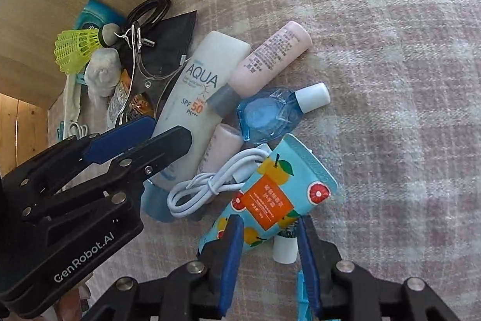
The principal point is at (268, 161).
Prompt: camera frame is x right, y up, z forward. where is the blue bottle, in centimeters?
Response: (0.2, 2.5, 13.4)

